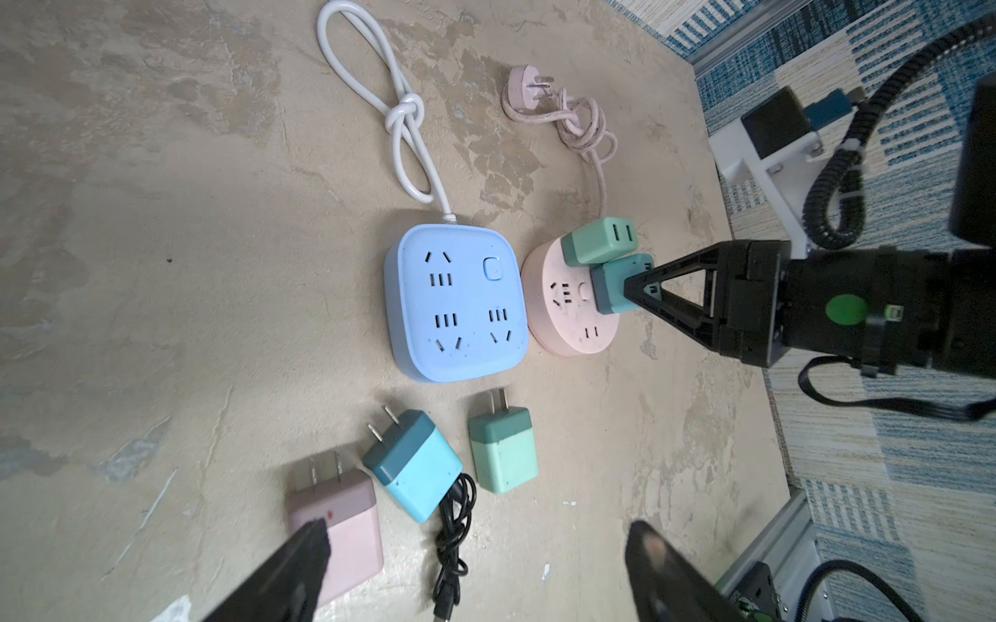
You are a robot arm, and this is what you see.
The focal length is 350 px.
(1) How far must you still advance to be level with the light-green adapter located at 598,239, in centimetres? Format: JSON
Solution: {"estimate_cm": 19.7}
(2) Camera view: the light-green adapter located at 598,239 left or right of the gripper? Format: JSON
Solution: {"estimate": "right"}
